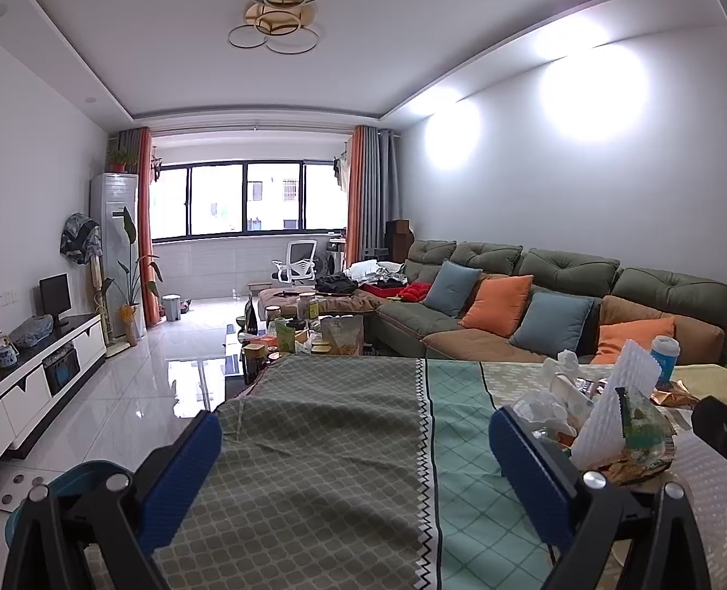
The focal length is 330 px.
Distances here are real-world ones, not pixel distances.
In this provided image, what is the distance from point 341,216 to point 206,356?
3.366m

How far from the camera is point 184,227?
434.9cm

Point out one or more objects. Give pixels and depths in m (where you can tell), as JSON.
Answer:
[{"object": "floor tiles", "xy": [151, 384], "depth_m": 1.857}, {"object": "big window", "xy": [243, 201]}]

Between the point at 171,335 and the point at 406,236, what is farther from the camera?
the point at 406,236

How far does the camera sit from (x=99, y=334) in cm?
208.3

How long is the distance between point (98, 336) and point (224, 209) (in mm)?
2987

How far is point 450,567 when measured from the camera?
0.493 ft

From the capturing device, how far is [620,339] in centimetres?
110.5

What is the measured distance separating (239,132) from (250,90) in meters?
0.935

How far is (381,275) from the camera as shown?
3.036m

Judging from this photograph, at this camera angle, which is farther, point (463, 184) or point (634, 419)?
point (463, 184)

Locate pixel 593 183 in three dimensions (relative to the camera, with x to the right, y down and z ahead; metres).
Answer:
(1.388, -0.699, 1.576)

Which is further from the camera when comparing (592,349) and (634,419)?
(592,349)

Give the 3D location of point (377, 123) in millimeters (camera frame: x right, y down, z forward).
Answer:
(170, -2030, 3538)

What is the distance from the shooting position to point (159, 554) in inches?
5.09

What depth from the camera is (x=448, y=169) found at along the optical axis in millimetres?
3028

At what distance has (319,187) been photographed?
498.1 cm

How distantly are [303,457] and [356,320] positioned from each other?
39.27 inches
